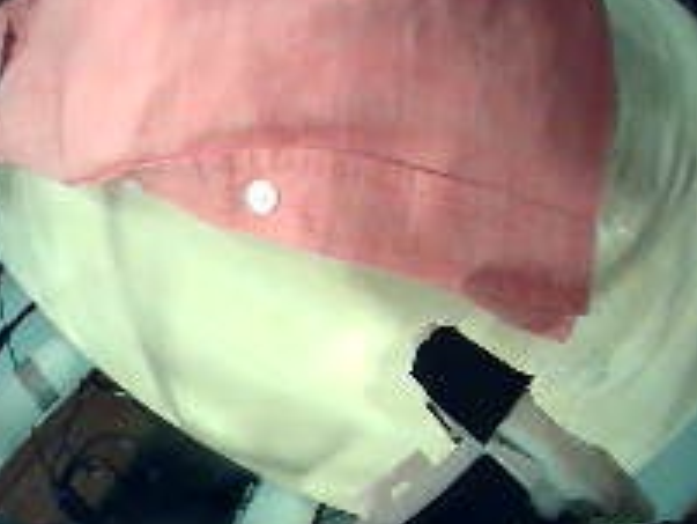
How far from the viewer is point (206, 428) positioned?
0.787 ft

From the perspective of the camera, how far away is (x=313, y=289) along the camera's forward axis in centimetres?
12.8

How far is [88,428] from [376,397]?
1839mm

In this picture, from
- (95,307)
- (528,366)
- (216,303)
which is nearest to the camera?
(528,366)

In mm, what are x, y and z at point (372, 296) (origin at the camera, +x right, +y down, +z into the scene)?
(12, 16, 123)

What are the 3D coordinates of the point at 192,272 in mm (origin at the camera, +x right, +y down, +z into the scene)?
(-94, 5, 140)

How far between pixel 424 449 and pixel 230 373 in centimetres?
16.1

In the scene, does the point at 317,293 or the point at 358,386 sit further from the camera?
the point at 358,386

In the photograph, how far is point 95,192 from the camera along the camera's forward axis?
0.129m

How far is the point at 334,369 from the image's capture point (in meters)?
0.149

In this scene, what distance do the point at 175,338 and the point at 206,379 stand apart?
0.047 meters

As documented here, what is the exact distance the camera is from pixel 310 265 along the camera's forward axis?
12.3cm

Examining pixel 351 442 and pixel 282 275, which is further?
pixel 351 442

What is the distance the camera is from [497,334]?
0.118 metres

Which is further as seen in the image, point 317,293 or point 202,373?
point 202,373

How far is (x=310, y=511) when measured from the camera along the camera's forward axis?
268 millimetres

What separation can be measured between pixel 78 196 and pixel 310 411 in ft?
0.823

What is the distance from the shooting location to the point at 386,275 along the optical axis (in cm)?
11.8

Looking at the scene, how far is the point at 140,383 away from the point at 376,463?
0.289 m

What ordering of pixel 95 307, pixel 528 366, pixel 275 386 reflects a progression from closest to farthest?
pixel 528 366 < pixel 275 386 < pixel 95 307

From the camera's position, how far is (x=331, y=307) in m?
0.130

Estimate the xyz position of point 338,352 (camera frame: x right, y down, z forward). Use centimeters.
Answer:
(-0.5, 5.1, 14.2)

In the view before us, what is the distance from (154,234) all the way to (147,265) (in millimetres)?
29
